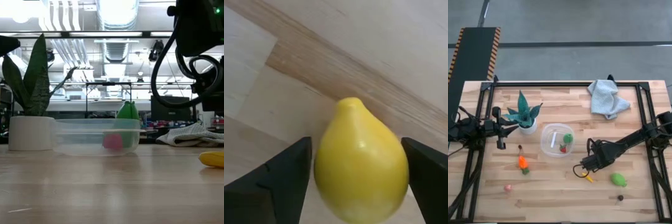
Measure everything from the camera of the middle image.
The Euclidean distance from the gripper fingertips to the smooth yellow lemon at pixel [362, 163] is 1.2 inches.
